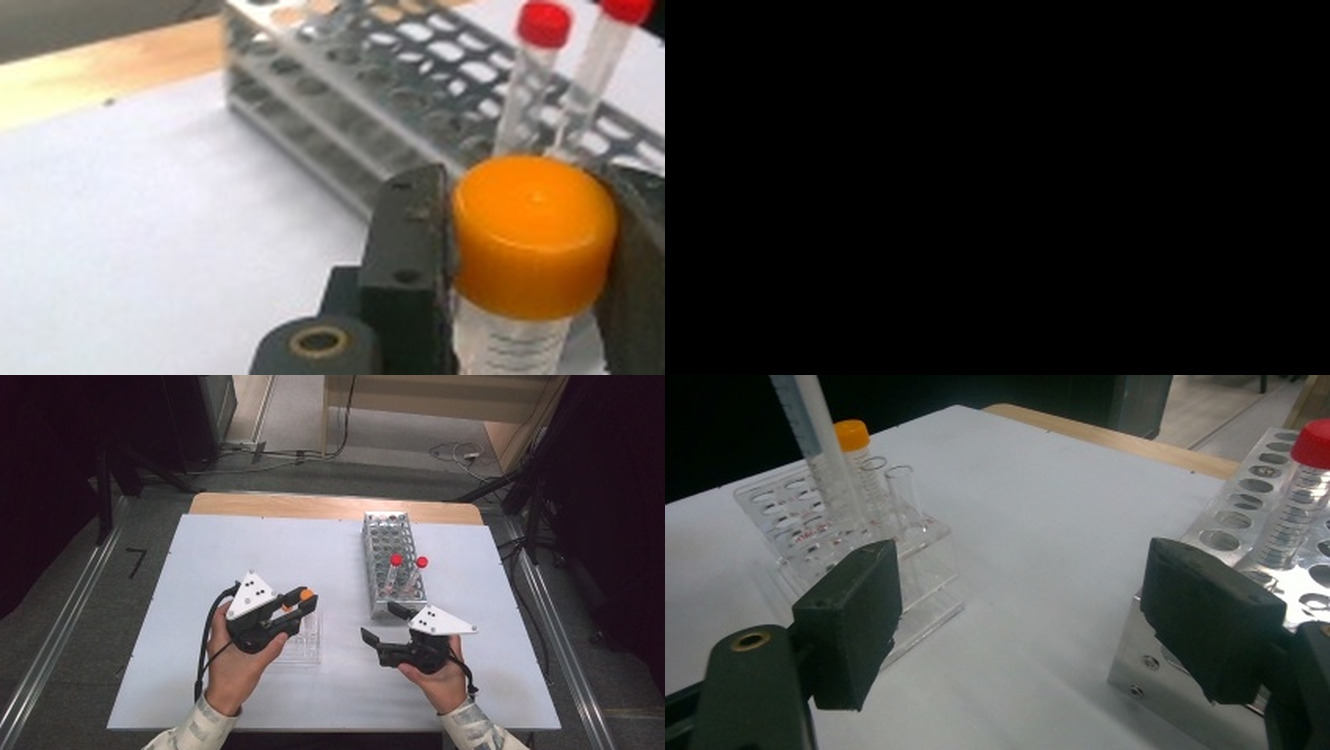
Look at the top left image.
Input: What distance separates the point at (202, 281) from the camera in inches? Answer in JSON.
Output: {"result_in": 13.7}
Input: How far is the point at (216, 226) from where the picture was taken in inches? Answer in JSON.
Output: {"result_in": 14.9}
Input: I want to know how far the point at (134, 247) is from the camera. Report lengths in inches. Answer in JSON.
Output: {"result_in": 14.3}
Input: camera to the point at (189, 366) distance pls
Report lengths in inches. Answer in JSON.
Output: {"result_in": 12.3}
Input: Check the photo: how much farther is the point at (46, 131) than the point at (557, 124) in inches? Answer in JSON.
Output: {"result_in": 3.9}
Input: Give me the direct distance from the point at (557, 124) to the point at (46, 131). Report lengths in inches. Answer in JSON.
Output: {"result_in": 10.8}
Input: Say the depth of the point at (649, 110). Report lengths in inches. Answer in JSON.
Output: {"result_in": 19.2}
